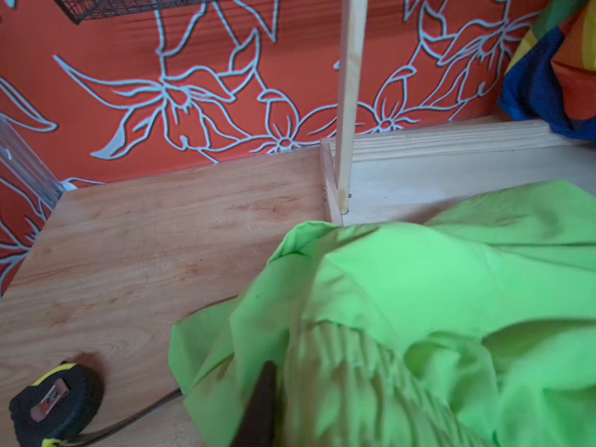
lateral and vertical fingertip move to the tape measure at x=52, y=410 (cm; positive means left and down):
(23.1, 18.1)
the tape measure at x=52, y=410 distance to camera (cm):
25.7
